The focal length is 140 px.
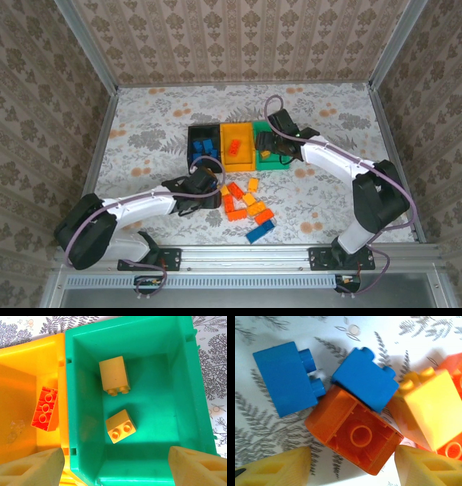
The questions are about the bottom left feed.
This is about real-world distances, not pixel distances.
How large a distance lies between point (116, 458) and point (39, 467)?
5.47 inches

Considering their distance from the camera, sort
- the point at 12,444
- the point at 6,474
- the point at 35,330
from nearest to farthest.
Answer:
the point at 6,474 < the point at 12,444 < the point at 35,330

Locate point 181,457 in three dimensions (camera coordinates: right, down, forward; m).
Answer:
(0.038, 0.032, 0.077)

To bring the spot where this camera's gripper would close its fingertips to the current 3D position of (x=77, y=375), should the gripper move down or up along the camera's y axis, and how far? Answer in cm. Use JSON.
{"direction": "up", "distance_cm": 6.1}

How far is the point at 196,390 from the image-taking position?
0.108 meters

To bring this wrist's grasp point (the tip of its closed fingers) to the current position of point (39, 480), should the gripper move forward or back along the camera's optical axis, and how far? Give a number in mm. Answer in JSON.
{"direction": "back", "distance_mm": 28}

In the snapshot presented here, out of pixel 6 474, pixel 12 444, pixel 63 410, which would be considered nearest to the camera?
pixel 6 474

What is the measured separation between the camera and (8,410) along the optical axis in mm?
189

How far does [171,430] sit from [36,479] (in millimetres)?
159

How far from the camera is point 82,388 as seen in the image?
14.6 centimetres

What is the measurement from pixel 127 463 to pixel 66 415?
0.101 m

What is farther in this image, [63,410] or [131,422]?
[131,422]

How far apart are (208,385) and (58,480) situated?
7.57 inches

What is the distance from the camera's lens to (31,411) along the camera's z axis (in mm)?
225

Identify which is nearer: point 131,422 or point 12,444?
point 131,422

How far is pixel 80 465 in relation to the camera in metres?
0.125

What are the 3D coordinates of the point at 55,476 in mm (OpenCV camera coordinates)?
(-35, 45, 82)

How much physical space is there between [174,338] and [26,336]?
0.270 metres

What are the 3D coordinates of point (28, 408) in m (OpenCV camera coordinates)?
(-0.138, 0.012, 0.219)

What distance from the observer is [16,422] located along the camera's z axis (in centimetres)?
19.7

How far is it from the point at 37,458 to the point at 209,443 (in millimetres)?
116

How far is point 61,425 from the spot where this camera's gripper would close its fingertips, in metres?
0.068

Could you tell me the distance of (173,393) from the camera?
0.588ft

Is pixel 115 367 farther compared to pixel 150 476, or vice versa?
pixel 115 367

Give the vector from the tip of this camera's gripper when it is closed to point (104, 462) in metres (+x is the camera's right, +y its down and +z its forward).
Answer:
(-0.015, 0.045, 0.088)

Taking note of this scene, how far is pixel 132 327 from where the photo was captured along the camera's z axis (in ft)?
0.433

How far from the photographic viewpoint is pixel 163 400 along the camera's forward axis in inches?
7.26
